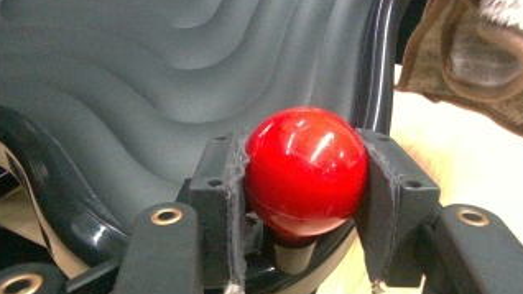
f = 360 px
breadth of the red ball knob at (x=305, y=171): 31mm
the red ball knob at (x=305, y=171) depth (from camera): 85mm
